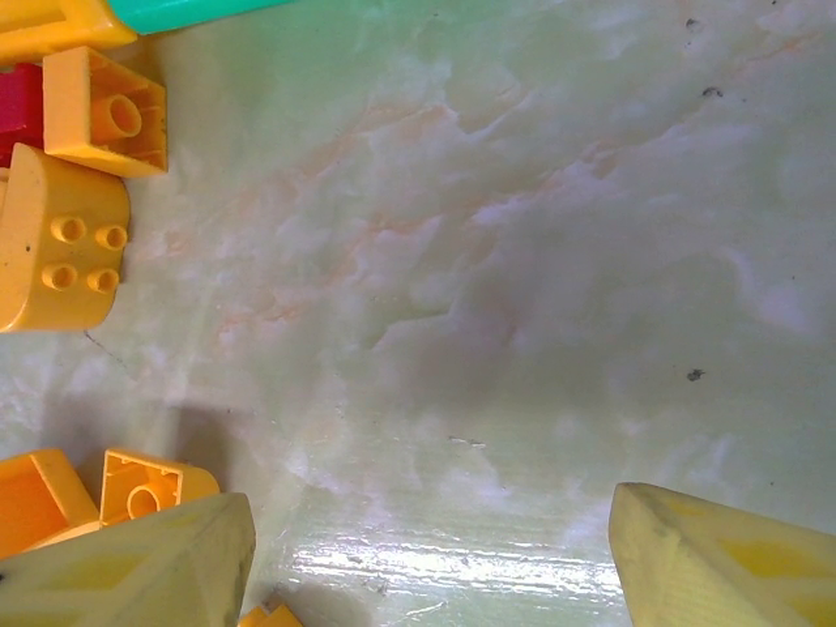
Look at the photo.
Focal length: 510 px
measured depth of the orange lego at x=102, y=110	161 mm.
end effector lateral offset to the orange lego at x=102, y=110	104 mm left.
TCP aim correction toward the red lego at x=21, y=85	133 mm left, 71 mm up.
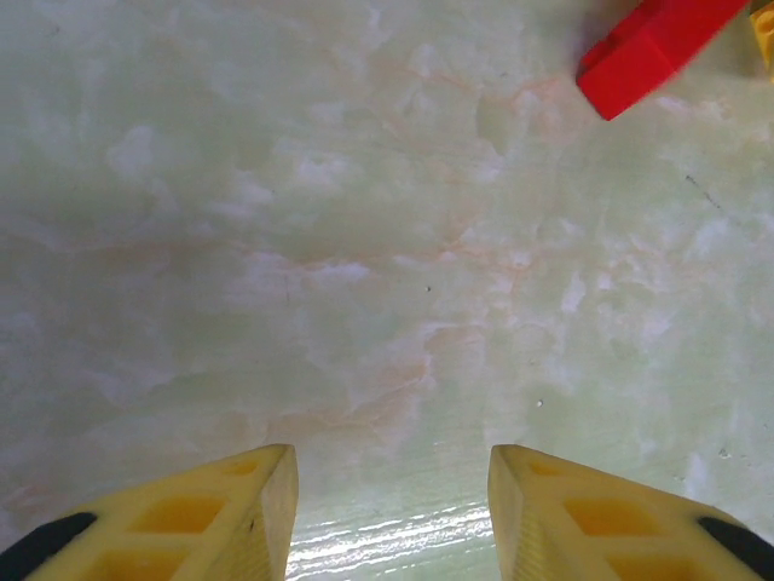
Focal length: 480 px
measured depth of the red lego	145 mm.
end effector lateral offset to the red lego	82 mm right.
